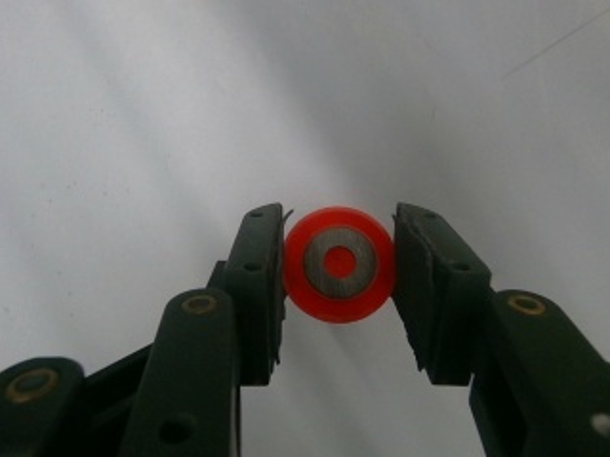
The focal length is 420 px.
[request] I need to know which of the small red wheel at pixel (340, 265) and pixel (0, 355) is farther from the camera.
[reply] Pixel (0, 355)
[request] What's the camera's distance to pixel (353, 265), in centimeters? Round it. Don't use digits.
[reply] Nine centimetres
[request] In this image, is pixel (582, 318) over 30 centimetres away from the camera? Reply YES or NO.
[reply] NO
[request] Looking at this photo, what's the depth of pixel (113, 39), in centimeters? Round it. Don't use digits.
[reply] Fifteen centimetres
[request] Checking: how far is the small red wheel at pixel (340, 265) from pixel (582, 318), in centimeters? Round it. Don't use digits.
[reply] Ten centimetres
